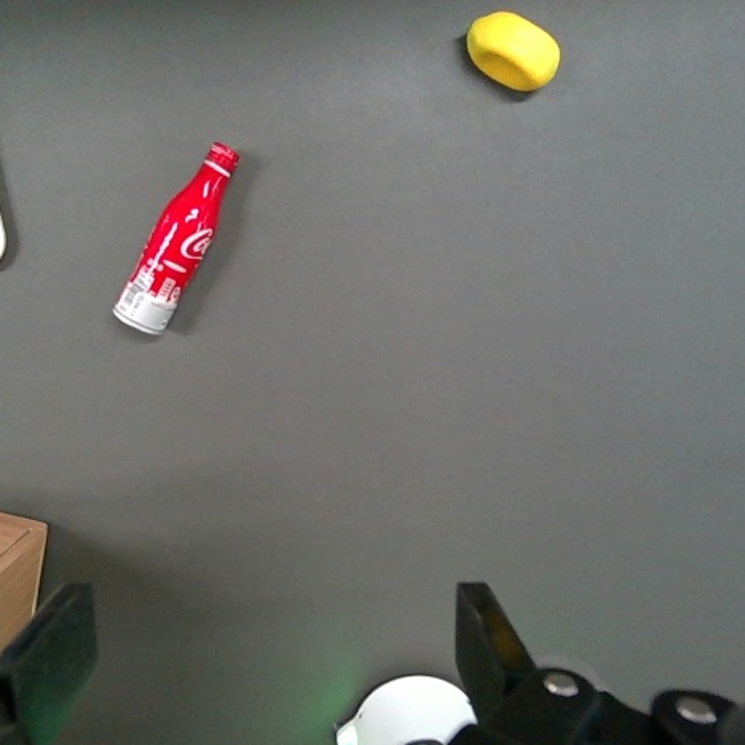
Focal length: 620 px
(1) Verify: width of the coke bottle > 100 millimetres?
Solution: No.
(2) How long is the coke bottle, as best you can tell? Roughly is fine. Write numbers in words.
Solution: One hundred eighty-five millimetres.
